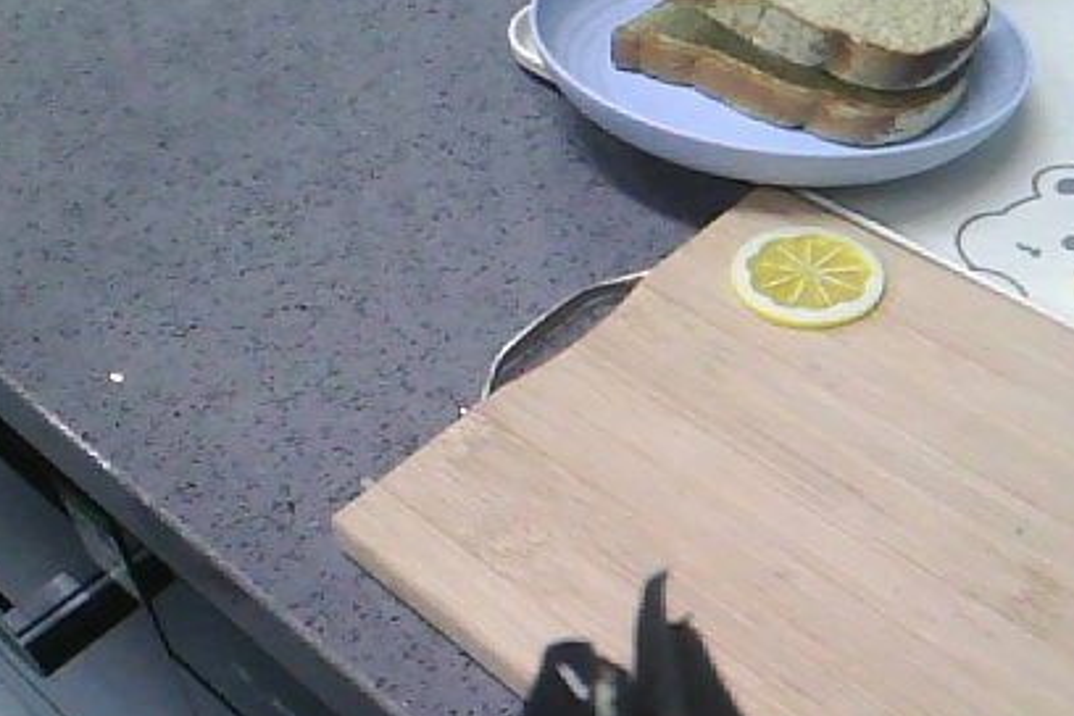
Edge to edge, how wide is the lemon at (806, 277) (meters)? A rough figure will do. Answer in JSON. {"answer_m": 0.06}
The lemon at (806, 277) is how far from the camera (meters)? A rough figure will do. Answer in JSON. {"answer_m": 0.49}
